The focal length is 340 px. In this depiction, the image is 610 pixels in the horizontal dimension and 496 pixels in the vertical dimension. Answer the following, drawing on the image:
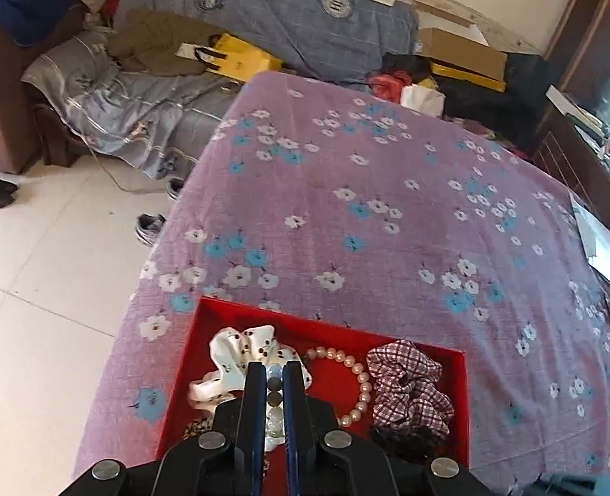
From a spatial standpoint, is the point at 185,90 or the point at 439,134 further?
the point at 185,90

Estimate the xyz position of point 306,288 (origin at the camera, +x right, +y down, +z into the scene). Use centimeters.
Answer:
(0.1, 3.8, 32.0)

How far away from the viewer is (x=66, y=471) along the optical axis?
0.651 meters

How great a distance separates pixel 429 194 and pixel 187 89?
1.056 metres

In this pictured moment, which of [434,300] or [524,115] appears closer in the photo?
[434,300]

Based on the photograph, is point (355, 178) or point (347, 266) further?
point (355, 178)

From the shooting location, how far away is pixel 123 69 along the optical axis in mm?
1223

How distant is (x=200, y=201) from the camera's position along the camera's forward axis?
350 millimetres

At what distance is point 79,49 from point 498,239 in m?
1.695

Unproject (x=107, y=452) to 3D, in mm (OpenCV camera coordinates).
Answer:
(-140, 143, 182)

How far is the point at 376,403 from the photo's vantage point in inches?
10.00

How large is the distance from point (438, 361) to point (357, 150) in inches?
12.83

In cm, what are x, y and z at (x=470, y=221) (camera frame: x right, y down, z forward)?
(24.0, -4.3, 45.7)

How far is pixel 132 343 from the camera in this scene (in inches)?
9.51

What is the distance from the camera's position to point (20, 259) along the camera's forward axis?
101.8 centimetres

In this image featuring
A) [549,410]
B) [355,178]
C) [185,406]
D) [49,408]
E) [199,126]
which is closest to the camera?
[185,406]

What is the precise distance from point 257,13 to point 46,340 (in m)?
1.572

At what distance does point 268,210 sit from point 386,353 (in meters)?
0.195

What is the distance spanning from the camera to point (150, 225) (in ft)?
3.940

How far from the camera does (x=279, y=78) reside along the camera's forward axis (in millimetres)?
587

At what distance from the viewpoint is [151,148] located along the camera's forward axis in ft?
3.865

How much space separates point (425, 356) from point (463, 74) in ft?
4.198

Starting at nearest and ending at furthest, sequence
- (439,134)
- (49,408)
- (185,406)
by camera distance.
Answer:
1. (185,406)
2. (439,134)
3. (49,408)
